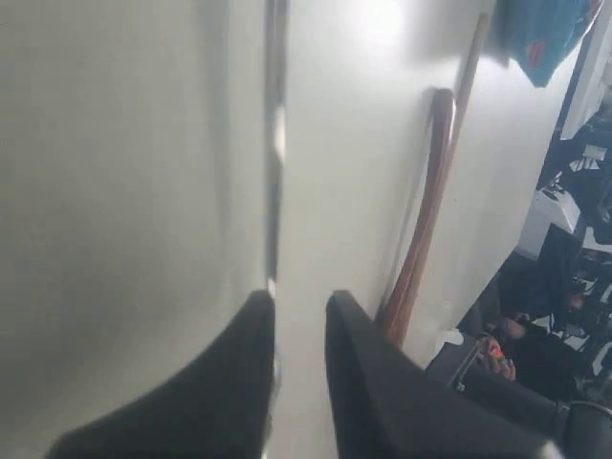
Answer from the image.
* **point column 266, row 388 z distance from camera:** 100 mm
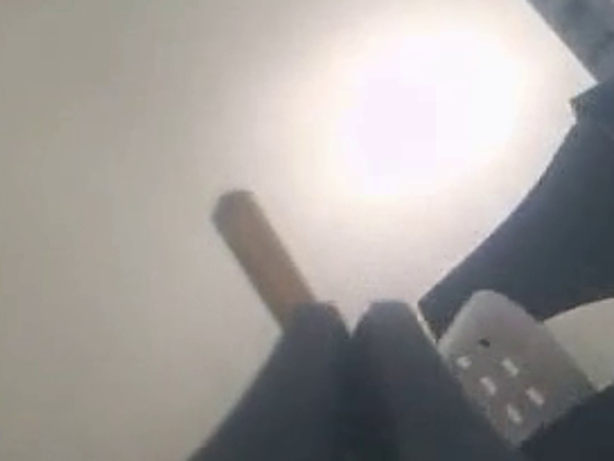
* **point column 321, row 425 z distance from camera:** 91 mm
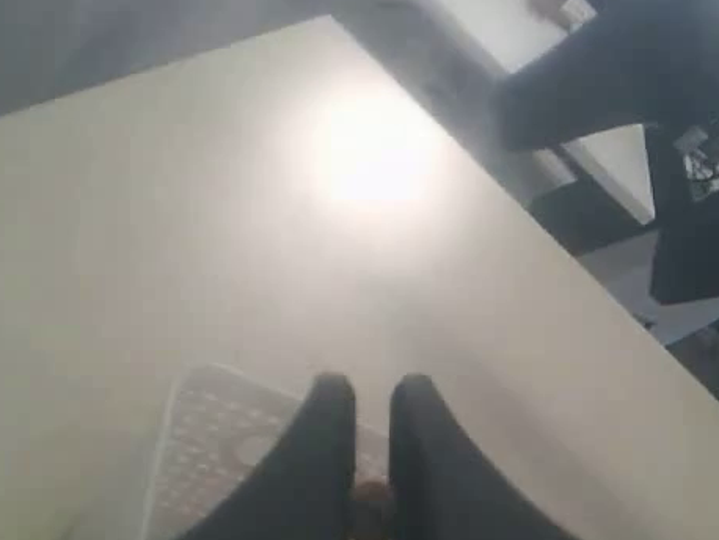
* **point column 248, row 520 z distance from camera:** 76 mm
